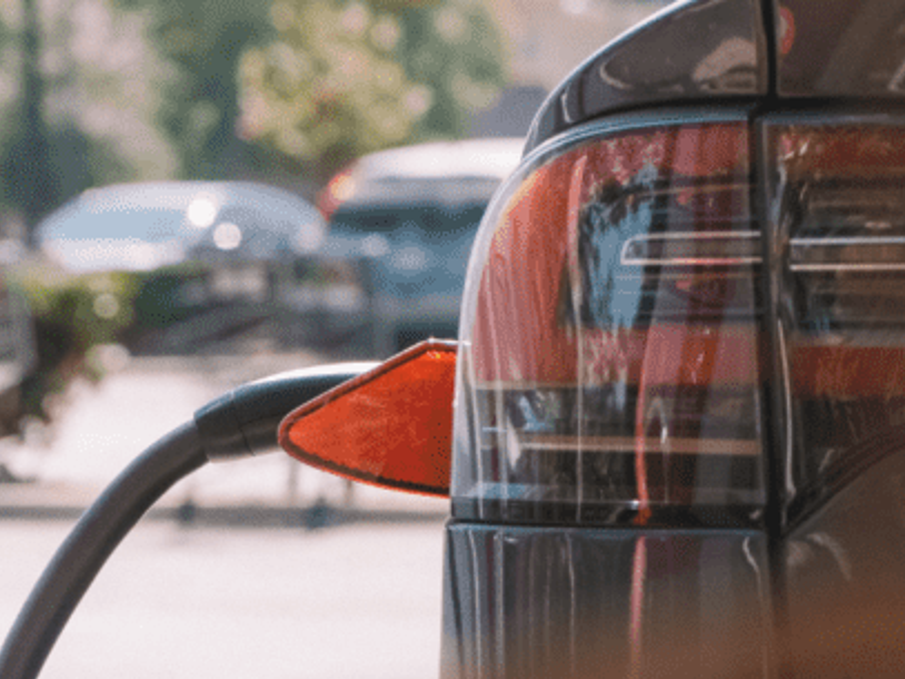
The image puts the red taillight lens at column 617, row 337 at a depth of 1.82 m.
